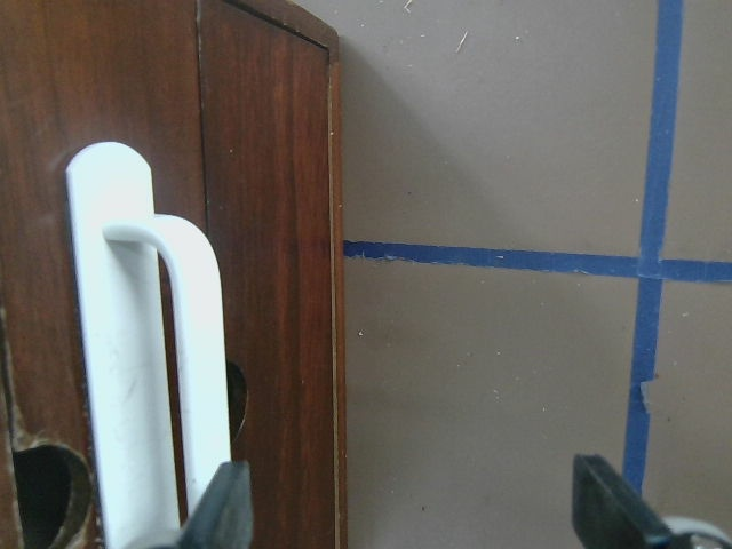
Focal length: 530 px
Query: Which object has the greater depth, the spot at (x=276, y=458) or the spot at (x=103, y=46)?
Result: spot at (x=276, y=458)
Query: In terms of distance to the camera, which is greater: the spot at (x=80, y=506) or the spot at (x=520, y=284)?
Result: spot at (x=520, y=284)
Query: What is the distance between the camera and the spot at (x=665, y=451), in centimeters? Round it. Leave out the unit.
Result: 25
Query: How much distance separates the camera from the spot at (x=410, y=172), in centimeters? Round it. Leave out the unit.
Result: 29
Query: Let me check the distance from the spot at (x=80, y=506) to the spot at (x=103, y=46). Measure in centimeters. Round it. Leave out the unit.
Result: 14
